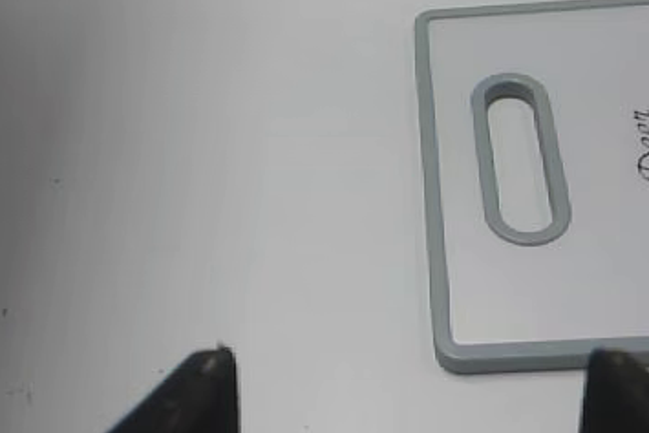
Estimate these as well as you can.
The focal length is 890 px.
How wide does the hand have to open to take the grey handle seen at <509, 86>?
0.039 m.
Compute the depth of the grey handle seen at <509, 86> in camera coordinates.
0.476 m.
